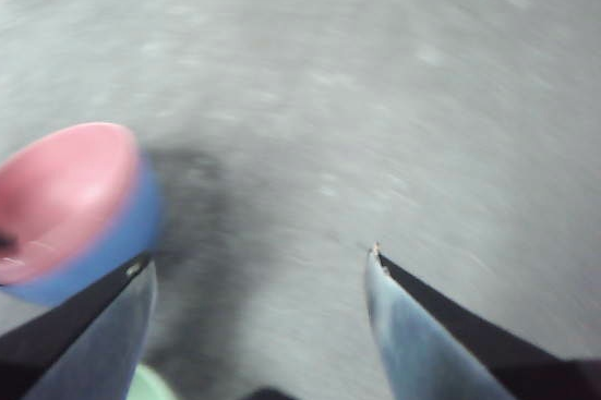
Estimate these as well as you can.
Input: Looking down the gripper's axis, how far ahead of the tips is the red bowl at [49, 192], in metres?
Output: about 0.259 metres
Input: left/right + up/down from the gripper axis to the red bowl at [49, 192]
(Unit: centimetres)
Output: left: 17.4 centimetres; down: 9.4 centimetres
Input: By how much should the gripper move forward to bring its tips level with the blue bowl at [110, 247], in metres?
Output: about 0.167 metres
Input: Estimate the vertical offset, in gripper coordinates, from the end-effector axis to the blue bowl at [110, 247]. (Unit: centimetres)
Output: down: 9.3 centimetres
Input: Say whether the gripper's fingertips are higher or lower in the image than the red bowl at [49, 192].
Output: lower
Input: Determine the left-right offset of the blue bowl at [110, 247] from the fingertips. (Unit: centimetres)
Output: left: 9.8 centimetres
